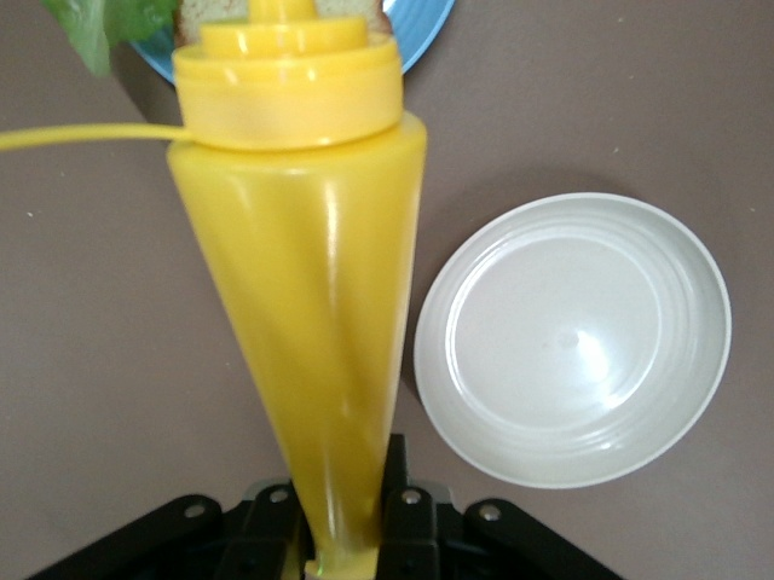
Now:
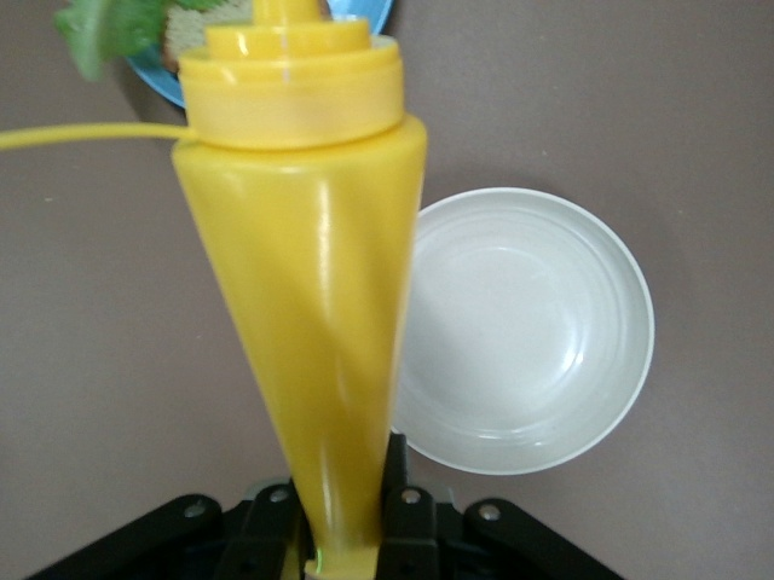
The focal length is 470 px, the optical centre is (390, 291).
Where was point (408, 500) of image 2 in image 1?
on the gripper
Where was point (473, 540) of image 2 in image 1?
on the gripper
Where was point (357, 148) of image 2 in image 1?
moved
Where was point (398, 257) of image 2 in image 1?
moved
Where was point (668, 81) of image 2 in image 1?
[753, 73]
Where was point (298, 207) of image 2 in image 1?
moved
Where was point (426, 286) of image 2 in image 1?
[489, 301]
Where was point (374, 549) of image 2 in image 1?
moved
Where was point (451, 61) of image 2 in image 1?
[519, 51]
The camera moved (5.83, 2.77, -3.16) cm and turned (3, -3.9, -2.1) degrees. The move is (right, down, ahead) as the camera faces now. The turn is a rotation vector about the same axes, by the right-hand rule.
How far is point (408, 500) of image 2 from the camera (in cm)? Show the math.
Match in image 1: it moves with the camera, so can't triangulate
Estimated depth ≈ 11.5 cm
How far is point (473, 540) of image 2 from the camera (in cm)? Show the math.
Match in image 1: it moves with the camera, so can't triangulate
Estimated depth ≈ 10.6 cm
